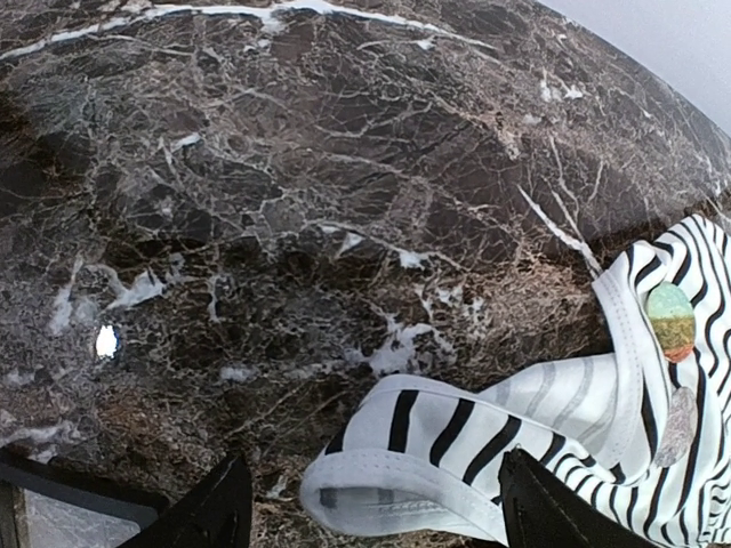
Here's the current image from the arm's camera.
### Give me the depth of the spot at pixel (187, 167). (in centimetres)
12.5 cm

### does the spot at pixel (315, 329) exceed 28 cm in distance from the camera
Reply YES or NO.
NO

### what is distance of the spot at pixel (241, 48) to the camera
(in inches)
5.5 in

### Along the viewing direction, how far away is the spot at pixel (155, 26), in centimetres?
13.2 cm

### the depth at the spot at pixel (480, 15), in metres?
0.190 m

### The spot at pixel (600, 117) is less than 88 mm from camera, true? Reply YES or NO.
NO

